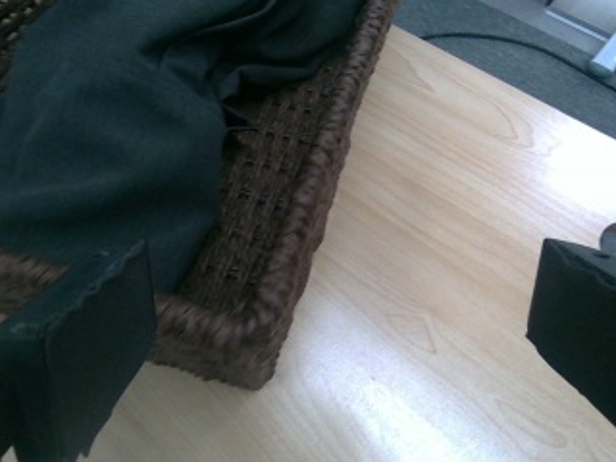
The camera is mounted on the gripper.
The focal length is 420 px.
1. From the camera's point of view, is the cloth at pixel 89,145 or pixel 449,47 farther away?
pixel 449,47
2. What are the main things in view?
Woven basket, dark cloth, light wooden surface, black gripper fingers, a cable
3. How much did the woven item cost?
The photo can't show what it cost, so I can't tell.
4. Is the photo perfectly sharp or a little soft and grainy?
A little soft and grainy
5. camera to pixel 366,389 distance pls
about 21.5 centimetres
